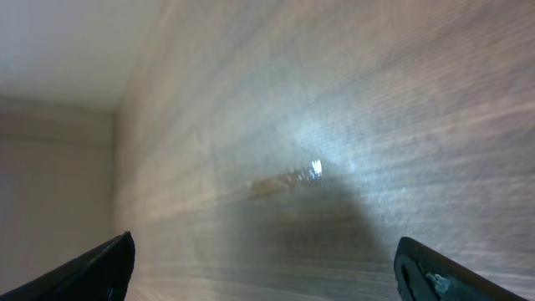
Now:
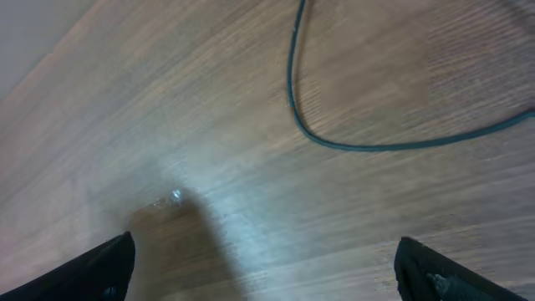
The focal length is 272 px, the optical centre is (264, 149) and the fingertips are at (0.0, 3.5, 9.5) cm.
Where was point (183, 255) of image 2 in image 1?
[325, 252]
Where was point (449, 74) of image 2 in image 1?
out of view
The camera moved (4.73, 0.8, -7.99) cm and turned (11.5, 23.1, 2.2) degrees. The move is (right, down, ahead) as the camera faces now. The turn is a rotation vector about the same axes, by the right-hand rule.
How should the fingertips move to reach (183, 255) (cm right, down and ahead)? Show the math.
Match in image 1: (325, 252)
Lens distortion: small
Without the rotation = (325, 252) rotated by (-11.5, -23.1, -2.2) degrees = (219, 319)
Disparity in y = 319 - 255 = 64 px
Pixels from centre = 319 - 149 = 170 px
Depth = (focal length · move down - pixels from centre · move ahead) / disparity = (272 · 0.8 - 170 · (-7.99)) / 64 = (217.6 - (-1358.3)) / 64 = 1575.9 / 64 = 24.6 cm
Right of the camera = (x - centre x) · depth / focal length = (183 - 264) · 24.6 / 272 = -7.3 cm
Down from the camera = (y - centre y) · depth / focal length = (255 - 149) · 24.6 / 272 = 9.6 cm
From the fingertips = (right, down, depth) - fingertips = (-7.3, 9.6, 24.6) - (0.0, 3.5, 9.5) = (-7.3, 6.1, 15.1) cm
Would the fingertips close on that exact spot? no
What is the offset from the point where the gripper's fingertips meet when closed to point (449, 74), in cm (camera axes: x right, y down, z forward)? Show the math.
Match in image 1: out of view, so can't triangulate
Estimated depth ≈ 17.1 cm
Right of the camera = (x - centre x) · depth / focal length = (449 - 264) · 17.1 / 272 = 11.6 cm
Down from the camera = (y - centre y) · depth / focal length = (74 - 149) · 17.1 / 272 = -4.7 cm
From the fingertips = (right, down, depth) - fingertips = (11.6, -4.7, 17.1) - (0.0, 3.5, 9.5) = (11.6, -8.2, 7.6) cm
Would the fingertips close on that exact spot? no
